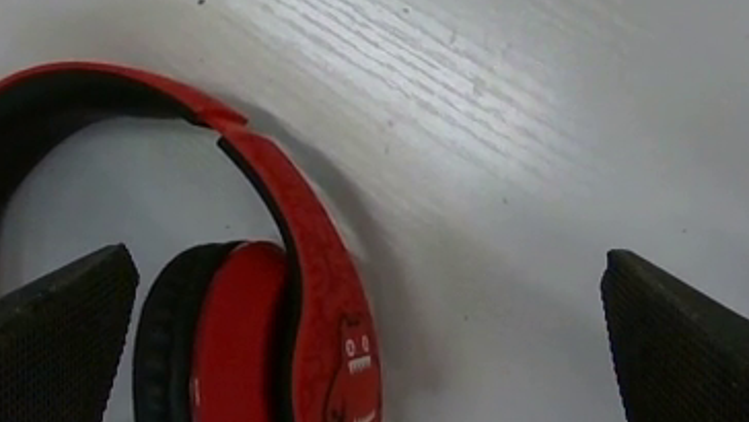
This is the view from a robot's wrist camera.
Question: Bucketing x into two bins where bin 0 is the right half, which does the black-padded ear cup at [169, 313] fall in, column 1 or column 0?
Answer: Column 1

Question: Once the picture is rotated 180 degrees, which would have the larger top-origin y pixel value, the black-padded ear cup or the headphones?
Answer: The black-padded ear cup

